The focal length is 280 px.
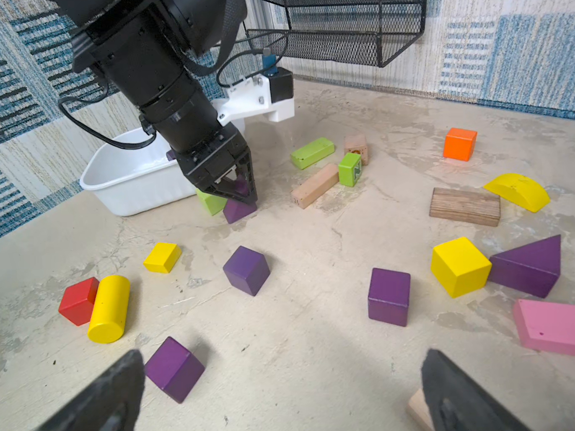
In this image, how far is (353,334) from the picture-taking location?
9.31 inches

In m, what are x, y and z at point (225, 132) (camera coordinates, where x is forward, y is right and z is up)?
(0.275, -0.061, 0.076)

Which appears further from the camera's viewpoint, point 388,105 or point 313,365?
point 388,105

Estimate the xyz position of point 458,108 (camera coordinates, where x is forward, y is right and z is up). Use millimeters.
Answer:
(442, 267, 156)

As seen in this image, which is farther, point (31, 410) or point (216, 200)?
point (216, 200)

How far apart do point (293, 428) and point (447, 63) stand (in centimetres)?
53.6

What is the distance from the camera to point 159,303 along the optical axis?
300 millimetres

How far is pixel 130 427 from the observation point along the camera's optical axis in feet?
0.289

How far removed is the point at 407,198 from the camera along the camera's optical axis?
330mm

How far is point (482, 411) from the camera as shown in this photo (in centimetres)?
7.0

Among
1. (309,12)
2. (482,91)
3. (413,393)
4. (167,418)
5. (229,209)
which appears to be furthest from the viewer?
(309,12)

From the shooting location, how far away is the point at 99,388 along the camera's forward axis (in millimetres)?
79

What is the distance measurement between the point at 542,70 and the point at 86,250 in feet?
2.214

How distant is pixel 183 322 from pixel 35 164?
0.486m

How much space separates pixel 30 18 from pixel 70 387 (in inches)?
21.14

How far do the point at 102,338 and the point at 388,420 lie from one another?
25.8cm

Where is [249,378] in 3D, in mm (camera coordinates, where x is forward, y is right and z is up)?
(229, -30, -122)

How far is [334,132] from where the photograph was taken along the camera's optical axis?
0.469m

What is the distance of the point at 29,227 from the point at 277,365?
492mm

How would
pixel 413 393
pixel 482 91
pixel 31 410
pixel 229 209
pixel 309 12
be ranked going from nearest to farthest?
pixel 413 393 → pixel 31 410 → pixel 229 209 → pixel 482 91 → pixel 309 12

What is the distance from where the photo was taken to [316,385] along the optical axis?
21.6 centimetres

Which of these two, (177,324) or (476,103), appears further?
(476,103)

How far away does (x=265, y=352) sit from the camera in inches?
9.49
